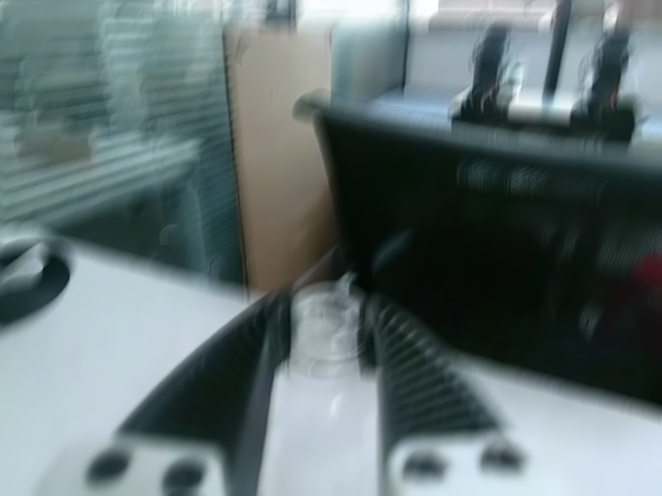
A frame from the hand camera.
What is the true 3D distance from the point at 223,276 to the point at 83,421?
74.6 centimetres
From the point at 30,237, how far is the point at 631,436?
67.4 centimetres
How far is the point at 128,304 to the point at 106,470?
45.8 centimetres
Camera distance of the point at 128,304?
49.5 centimetres
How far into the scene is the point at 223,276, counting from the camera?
110.3 centimetres
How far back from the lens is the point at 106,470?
7.2 centimetres
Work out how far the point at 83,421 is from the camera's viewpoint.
36.1 centimetres
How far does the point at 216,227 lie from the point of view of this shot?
104.8 centimetres
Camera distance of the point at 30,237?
60.4 centimetres
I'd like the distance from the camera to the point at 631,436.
34.9 centimetres
